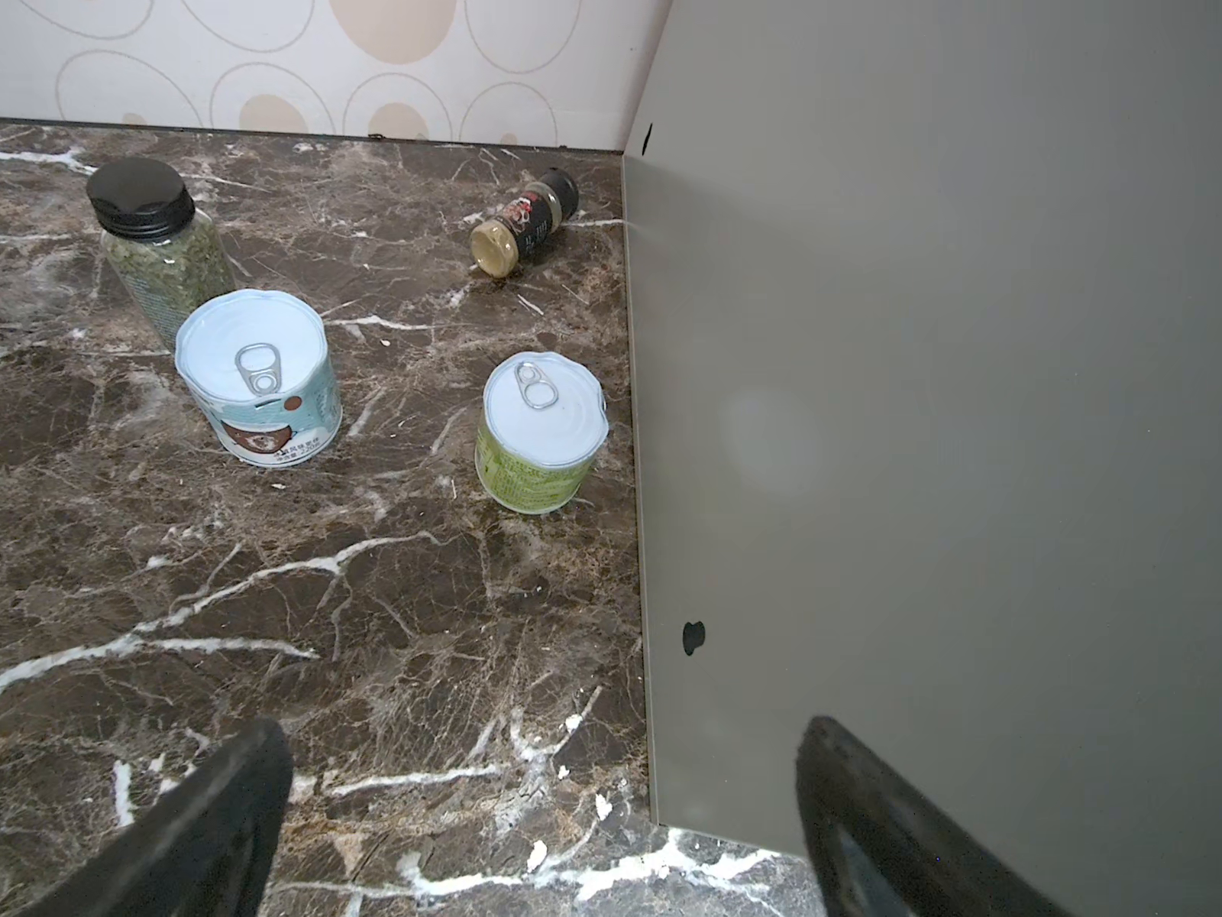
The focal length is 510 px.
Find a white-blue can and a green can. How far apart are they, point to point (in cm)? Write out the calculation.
White-blue can: pixel (253, 364), depth ≈ 27.3 cm
Green can: pixel (544, 418), depth ≈ 29.3 cm
Difference in the image plane ≈ 15.7 cm
Depth difference = 29.3 − 27.3 = 2.0 cm
Total distance = √(difference in the image plane² + depth difference²) = √(15.7² + 2.0²) = 15.8 cm
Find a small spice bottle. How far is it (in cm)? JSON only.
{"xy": [162, 240], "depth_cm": 26.2}
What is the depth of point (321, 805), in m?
0.243
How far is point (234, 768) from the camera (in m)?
0.080
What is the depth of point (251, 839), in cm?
8.3
